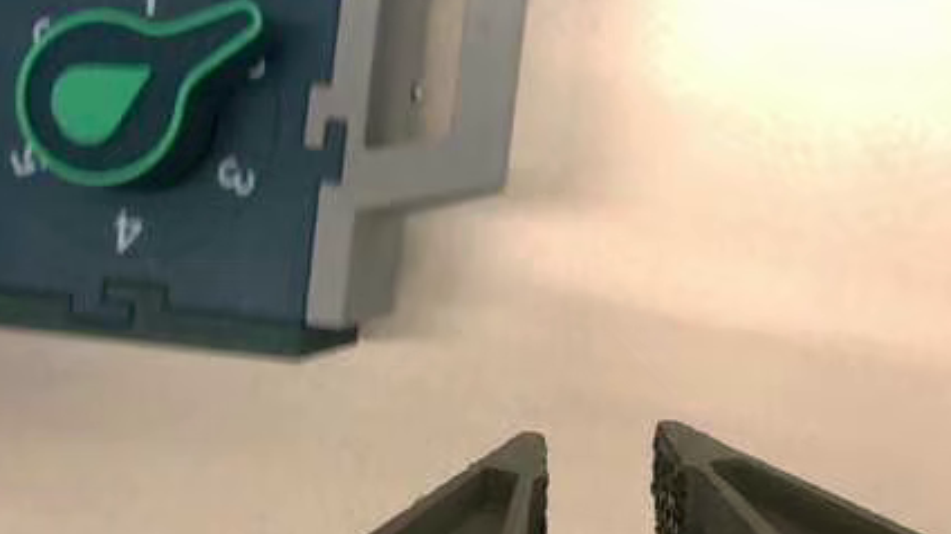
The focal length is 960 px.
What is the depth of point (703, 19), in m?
0.339
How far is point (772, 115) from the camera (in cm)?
33.9
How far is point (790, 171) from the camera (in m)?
0.339
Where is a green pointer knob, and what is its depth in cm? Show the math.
Location: (126, 81)
Endpoints: (16, 104), (233, 88)
Apparent size = √((233 − 16)² + (104 − 88)²) = 218 px
True size ≈ 5.2 cm
Depth = focal length × true size ÷ apparent size = 960 × 5.2 ÷ 218 = 22.9 cm
